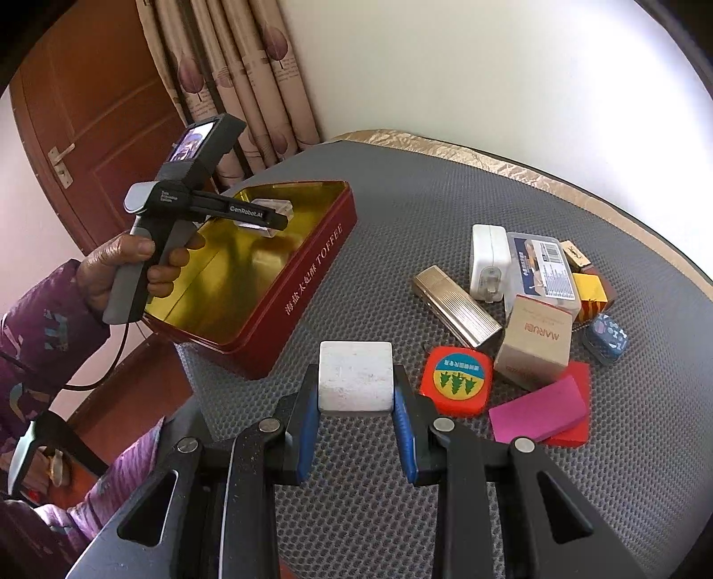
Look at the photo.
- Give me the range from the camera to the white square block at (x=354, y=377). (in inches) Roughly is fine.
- About 4 inches
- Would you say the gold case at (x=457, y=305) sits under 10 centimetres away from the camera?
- Nope
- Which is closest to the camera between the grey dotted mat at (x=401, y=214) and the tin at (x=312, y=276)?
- The tin
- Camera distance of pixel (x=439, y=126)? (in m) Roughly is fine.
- About 0.50 metres
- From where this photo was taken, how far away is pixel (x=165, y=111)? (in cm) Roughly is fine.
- About 57 centimetres
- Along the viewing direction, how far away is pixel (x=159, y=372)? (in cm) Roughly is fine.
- About 101 centimetres
